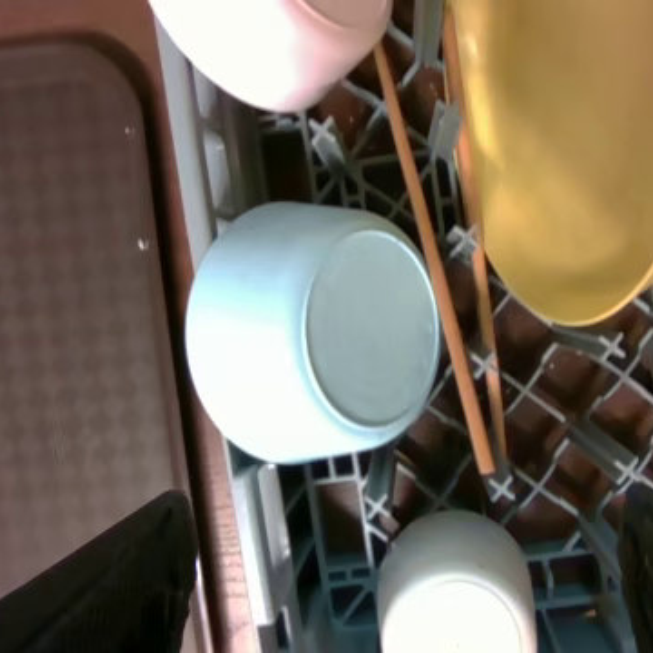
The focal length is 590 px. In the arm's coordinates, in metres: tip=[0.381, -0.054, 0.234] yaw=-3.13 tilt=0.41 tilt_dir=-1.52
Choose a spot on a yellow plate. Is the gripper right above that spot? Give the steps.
Yellow plate: at (608, 78)
Going straight down, the gripper lands at: (402, 399)
Offset right in the picture ≈ 0.072 m
Offset up in the picture ≈ 0.120 m
Picture right, in the arm's axes = (cos(yaw), sin(yaw)) = (cos(-3.13), sin(-3.13)) = (-1.000, -0.012)
Picture up, in the arm's axes = (-sin(yaw), cos(yaw)) = (0.012, -1.000)
Move = offset right * picture right + offset up * picture up = 0.072 * (-1.000, -0.012) + 0.120 * (0.012, -1.000) = (-0.071, -0.121) m
Target = tip + move = (0.381, -0.054) + (-0.071, -0.121) = (0.310, -0.175) m
Distance to move = sqrt((-0.071)^2 + (-0.121)^2) = 0.140 m
Lined up (within 0.02 m)? 0.140 >= 0.02, so no
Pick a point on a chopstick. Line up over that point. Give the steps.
Chopstick: at (459, 360)
Going straight down, the gripper lands at: (402, 399)
Offset right in the picture ≈ 0.024 m
Offset up in the picture ≈ 0.017 m
Picture right, in the arm's axes = (cos(yaw), sin(yaw)) = (cos(-3.13), sin(-3.13)) = (-1.000, -0.012)
Picture up, in the arm's axes = (-sin(yaw), cos(yaw)) = (0.012, -1.000)
Move = offset right * picture right + offset up * picture up = 0.024 * (-1.000, -0.012) + 0.017 * (0.012, -1.000) = (-0.024, -0.017) m
Target = tip + move = (0.381, -0.054) + (-0.024, -0.017) = (0.357, -0.071) m
Distance to move = sqrt((-0.024)^2 + (-0.017)^2) = 0.029 m
Lined up to begin with (within 0.02 m)? 0.029 >= 0.02, so no
